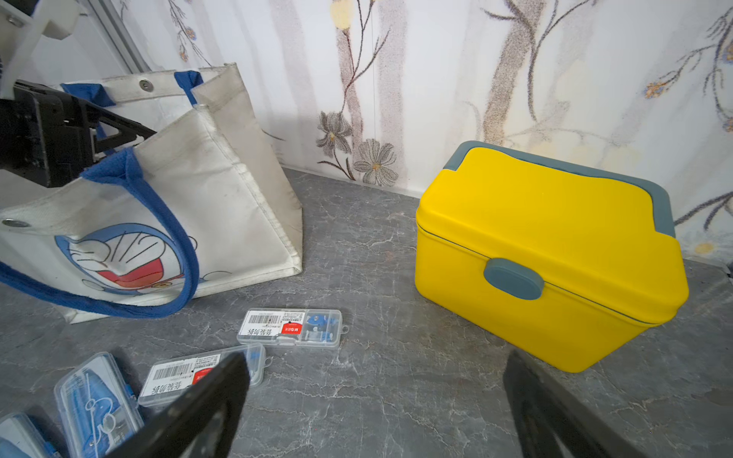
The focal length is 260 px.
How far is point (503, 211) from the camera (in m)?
0.24
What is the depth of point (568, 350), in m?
0.25
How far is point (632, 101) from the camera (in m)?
0.32
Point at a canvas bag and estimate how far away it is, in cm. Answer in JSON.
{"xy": [174, 223], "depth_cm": 24.1}
